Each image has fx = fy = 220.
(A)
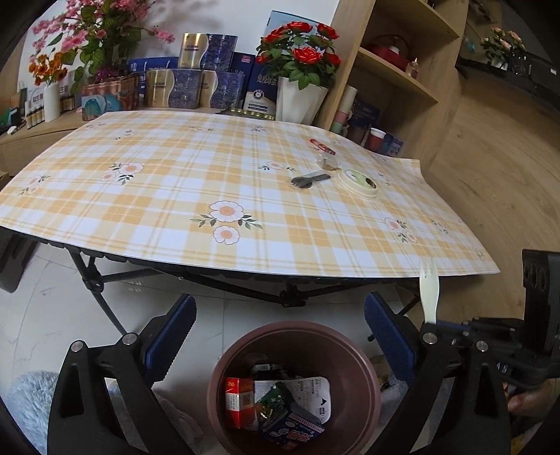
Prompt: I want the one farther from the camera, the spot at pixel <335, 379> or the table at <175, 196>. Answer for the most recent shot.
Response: the spot at pixel <335, 379>

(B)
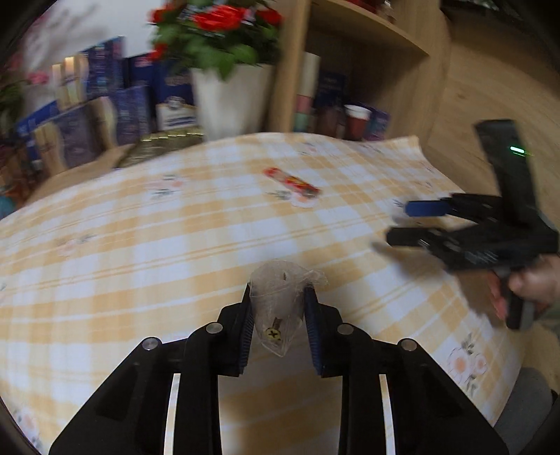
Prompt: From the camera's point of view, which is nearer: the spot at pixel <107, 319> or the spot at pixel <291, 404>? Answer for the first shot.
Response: the spot at pixel <291, 404>

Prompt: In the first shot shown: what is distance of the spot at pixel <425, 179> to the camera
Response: roughly 80.4 cm

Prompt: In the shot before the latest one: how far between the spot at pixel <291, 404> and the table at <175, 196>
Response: roughly 36.7 cm

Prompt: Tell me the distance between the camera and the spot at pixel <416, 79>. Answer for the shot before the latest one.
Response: roughly 64.6 cm

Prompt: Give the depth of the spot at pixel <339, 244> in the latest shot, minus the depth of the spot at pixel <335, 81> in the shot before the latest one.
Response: -35.4 cm

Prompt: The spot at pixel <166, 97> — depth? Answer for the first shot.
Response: roughly 64.4 cm

